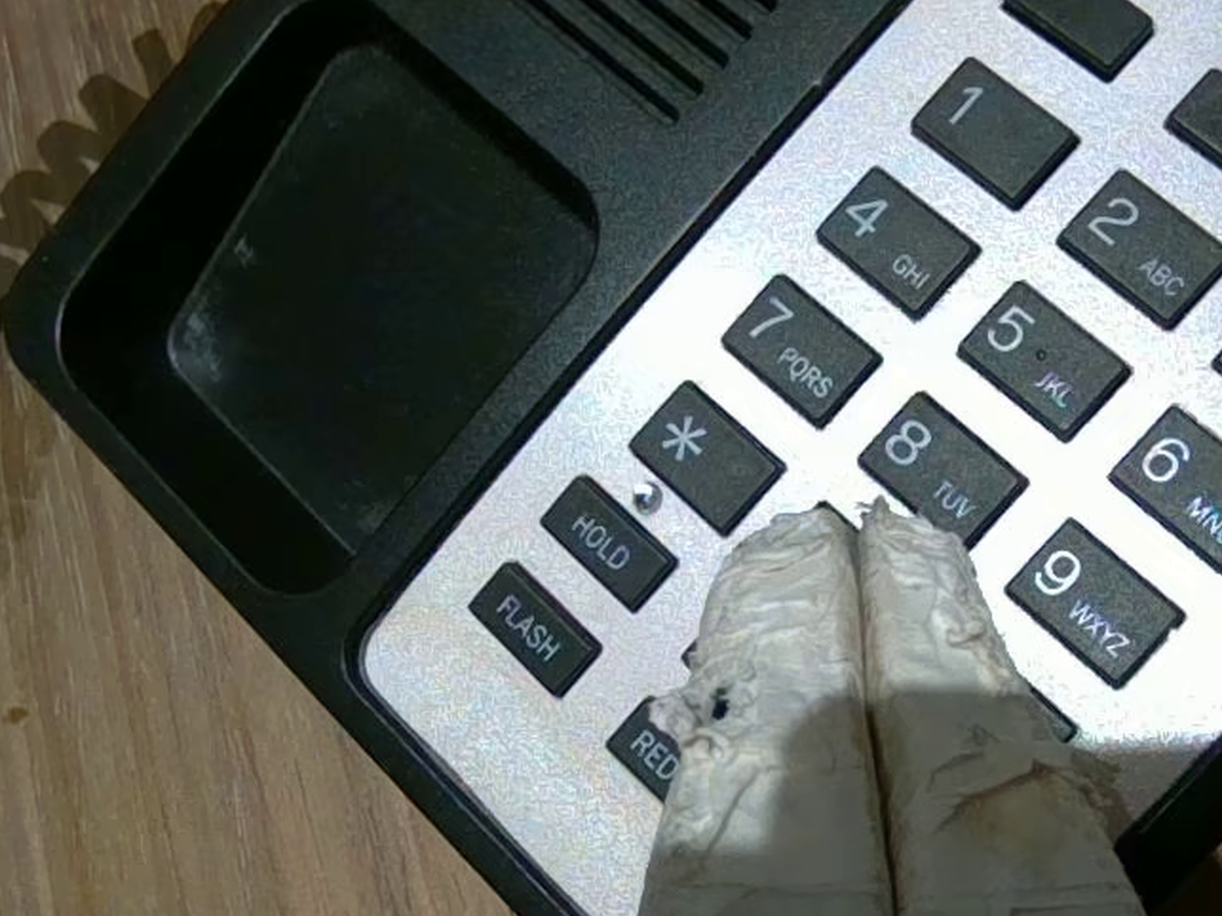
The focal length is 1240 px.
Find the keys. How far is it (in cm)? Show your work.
Pixel: (1044, 356)
Opposite edges: (986, 313), (1099, 406)
Size in pixels = sqrt((1099 - 986)^2 + (406 - 313)^2) = 146 px
Actual size ≈ 1.5 cm
Distance = focal length * actual size / size in pixels = 1240 * 1.5 / 146 = 12.7 cm
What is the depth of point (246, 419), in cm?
16.1
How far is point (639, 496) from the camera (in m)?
0.13
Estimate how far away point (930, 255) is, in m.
0.13
